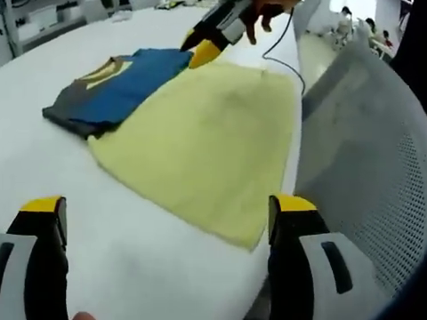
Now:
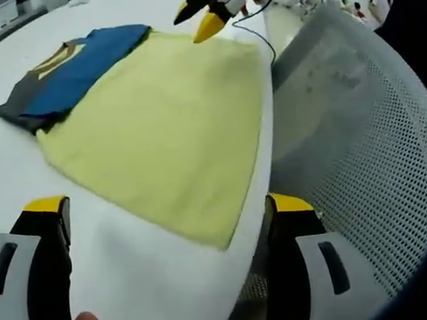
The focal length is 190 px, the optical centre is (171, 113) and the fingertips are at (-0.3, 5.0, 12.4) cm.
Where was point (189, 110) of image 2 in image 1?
[228, 131]
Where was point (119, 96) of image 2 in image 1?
[168, 114]
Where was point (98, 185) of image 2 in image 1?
[145, 188]
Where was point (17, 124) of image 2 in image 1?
[66, 127]
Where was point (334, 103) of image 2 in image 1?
[354, 133]
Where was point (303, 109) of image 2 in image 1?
[327, 138]
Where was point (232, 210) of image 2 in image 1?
[261, 217]
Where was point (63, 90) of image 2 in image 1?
[113, 102]
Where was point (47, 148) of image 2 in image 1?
[98, 153]
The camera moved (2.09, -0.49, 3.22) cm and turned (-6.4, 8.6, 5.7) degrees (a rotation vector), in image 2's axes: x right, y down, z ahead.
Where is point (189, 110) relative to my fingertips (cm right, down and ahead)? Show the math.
In image 1: (228, 131)
Lens distortion: too large to triangulate
Depth ≈ 22.9 cm
Right of the camera = (x - centre x) · depth / focal length = (189 - 171) · 22.9 / 190 = 2.2 cm
Down from the camera = (y - centre y) · depth / focal length = (110 - 113) · 22.9 / 190 = -0.4 cm
From the fingertips = (right, down, depth) - fingertips = (2.2, -0.4, 22.9) - (-0.3, 5.0, 12.4) = (2.5, -5.4, 10.5) cm
Between the fingers? no
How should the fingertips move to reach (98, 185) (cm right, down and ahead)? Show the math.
In image 1: (145, 188)
Lens distortion: too large to triangulate
Depth ≈ 16.1 cm
Right of the camera ≈ -6.9 cm
Down from the camera ≈ 6.8 cm
From the fingertips = (right, down, depth) - fingertips = (-6.9, 6.8, 16.1) - (-0.3, 5.0, 12.4) = (-6.6, 1.8, 3.7) cm
Between the fingers? no
